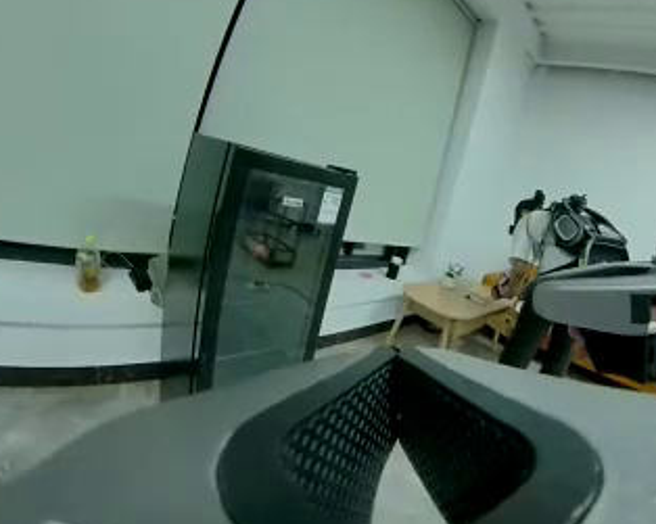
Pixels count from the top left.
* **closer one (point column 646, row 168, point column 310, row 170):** point column 310, row 170
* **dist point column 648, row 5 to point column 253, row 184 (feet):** 9.6
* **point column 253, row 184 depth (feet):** 2.4
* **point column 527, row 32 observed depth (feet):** 6.5
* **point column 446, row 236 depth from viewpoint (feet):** 7.5
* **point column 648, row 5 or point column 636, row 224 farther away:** point column 636, row 224
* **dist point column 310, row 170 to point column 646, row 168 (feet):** 9.8
